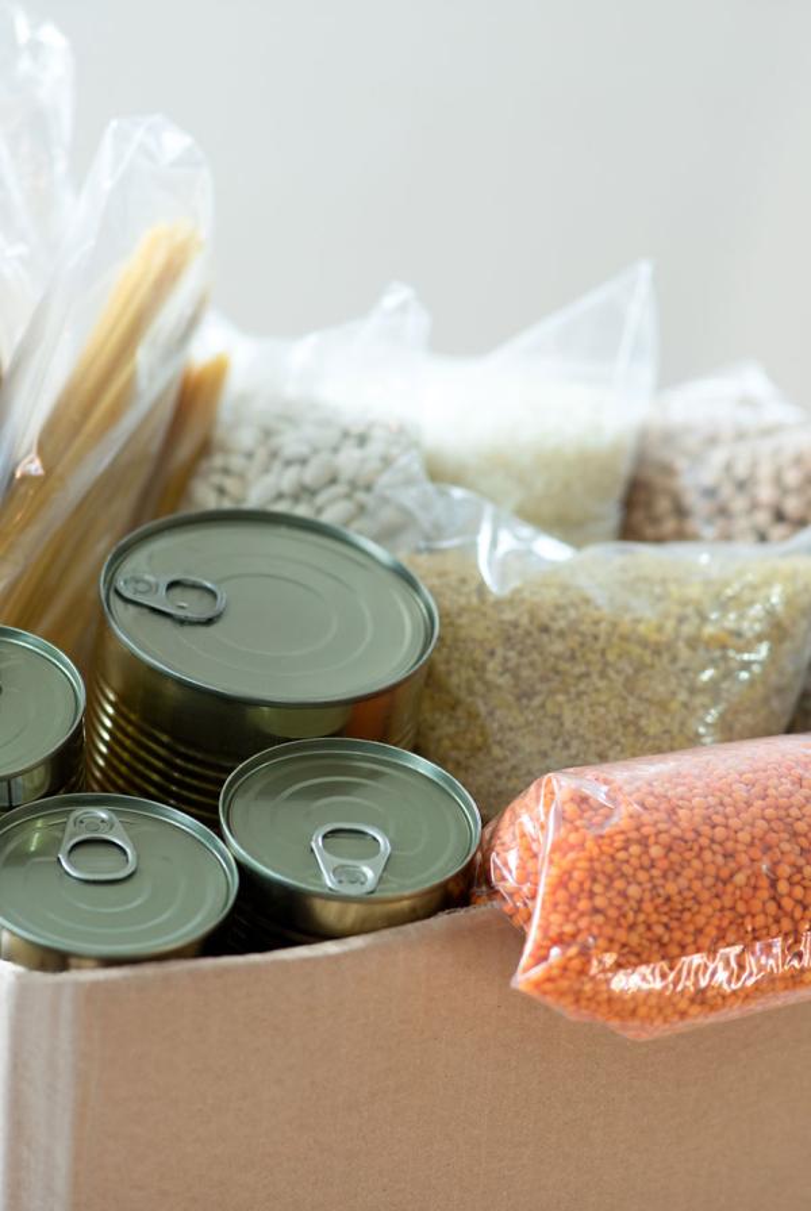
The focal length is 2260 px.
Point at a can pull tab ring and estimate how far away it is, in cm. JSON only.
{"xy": [168, 604], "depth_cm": 68.4}
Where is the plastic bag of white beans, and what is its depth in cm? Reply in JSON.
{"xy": [318, 421], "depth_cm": 80.1}
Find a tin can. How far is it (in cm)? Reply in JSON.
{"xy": [248, 650], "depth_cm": 67.8}
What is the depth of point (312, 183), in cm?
107.7
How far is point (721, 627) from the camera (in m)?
0.769
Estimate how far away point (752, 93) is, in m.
1.150
